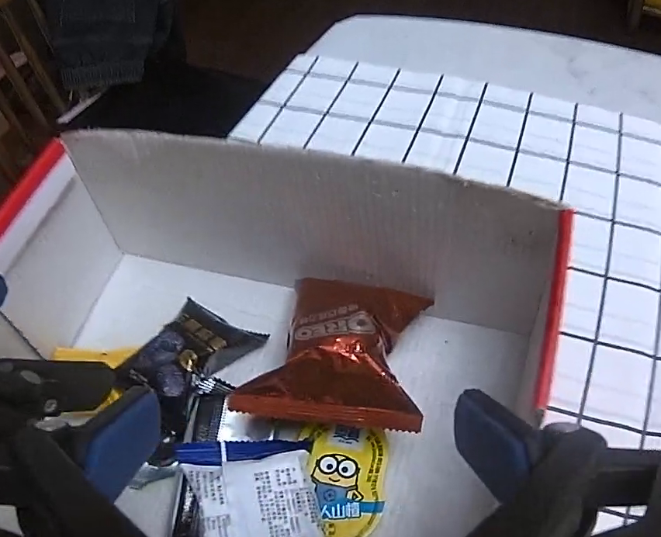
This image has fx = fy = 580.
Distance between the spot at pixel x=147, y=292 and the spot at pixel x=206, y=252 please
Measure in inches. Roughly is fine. It comes to 2 in.
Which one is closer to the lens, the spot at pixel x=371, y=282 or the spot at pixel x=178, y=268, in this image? The spot at pixel x=371, y=282 sits closer.
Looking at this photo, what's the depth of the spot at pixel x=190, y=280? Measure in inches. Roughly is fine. About 14 in from the camera.
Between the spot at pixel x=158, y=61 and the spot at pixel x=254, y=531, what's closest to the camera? I'd say the spot at pixel x=254, y=531.
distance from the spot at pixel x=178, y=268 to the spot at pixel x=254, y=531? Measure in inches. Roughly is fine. I get 7 in.
